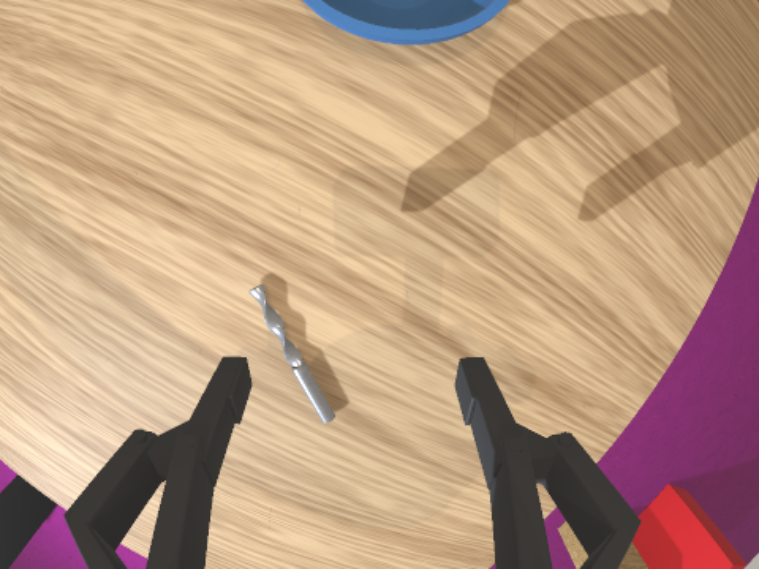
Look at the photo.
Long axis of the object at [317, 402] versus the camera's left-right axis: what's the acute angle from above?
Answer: 66°
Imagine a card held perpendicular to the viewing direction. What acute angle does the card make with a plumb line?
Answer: 74°
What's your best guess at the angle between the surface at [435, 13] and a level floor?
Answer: 34°
